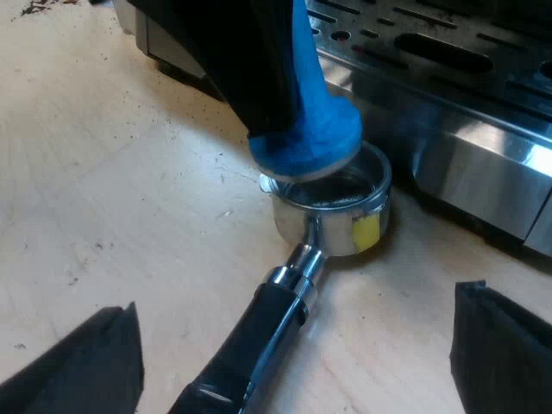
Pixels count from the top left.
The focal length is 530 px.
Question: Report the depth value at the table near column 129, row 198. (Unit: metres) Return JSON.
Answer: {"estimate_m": 0.308}

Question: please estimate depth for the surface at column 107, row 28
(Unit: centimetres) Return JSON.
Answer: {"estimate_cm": 44.5}

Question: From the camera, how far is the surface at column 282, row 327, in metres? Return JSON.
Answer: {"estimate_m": 0.218}

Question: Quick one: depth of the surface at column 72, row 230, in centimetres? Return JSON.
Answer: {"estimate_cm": 29.4}

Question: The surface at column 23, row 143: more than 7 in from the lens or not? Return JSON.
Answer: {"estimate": true}

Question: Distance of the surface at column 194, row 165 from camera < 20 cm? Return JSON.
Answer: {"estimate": false}

